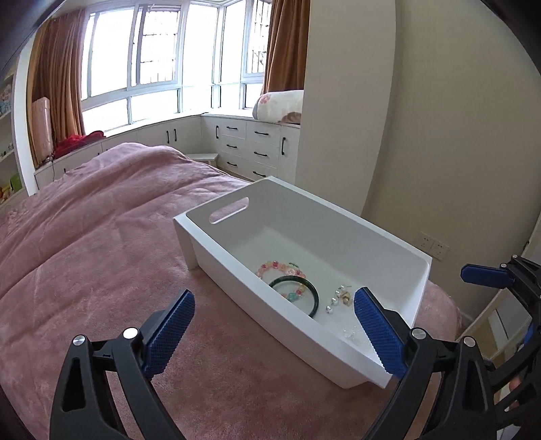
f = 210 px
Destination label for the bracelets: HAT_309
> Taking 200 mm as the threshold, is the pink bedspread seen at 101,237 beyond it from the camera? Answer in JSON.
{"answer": true}
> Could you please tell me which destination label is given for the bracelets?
The destination label for the bracelets is HAT_309.
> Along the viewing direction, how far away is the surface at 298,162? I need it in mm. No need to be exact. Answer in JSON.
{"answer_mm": 971}
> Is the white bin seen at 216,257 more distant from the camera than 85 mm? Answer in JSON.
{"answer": true}
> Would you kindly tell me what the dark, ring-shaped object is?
It looks like a dark bangle or bracelet.
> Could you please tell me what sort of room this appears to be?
A bedroom
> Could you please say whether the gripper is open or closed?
It is open.
